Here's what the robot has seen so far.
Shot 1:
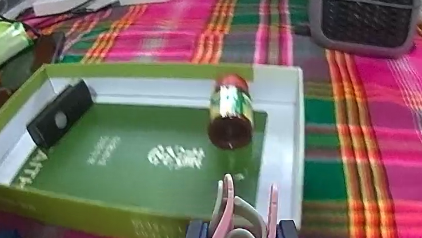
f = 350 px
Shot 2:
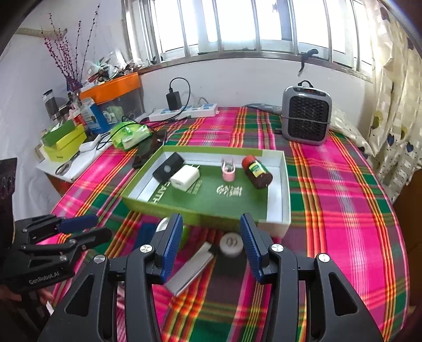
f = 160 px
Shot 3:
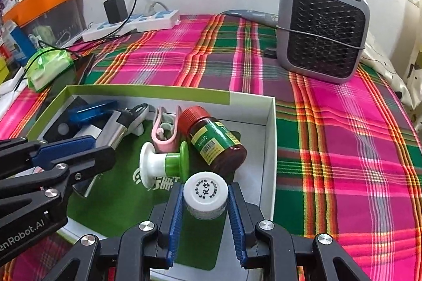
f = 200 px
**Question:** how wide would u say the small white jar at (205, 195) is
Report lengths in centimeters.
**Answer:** 2.5cm.

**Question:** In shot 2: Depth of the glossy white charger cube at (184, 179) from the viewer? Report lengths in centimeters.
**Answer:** 25.2cm.

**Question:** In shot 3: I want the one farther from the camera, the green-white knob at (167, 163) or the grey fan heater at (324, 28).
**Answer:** The grey fan heater.

